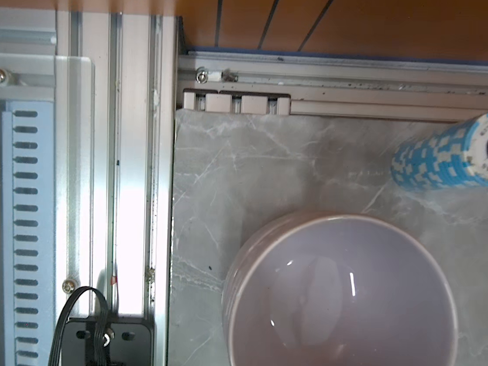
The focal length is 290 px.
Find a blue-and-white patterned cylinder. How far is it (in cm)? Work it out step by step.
Pixel: (480, 153)
Edge pixels: (452, 125), (474, 186)
Apparent size = √((474 − 452)² + (186 − 125)²) = 65 px
Physical size ≈ 3.5 cm
Depth = focal length × physical size / apparent size = 290 × 3.5 / 65 = 15.6 cm
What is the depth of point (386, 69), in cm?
26.0
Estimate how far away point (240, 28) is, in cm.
22.6
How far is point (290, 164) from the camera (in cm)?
22.4
